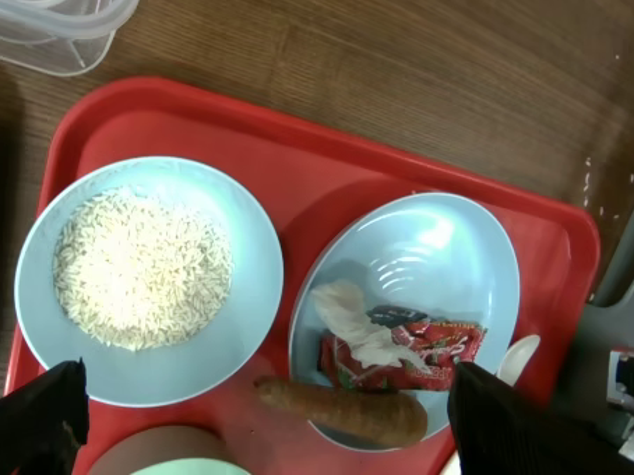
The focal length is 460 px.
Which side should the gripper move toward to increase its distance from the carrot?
left
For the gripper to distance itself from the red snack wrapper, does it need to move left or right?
left
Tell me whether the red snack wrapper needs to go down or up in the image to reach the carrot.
down
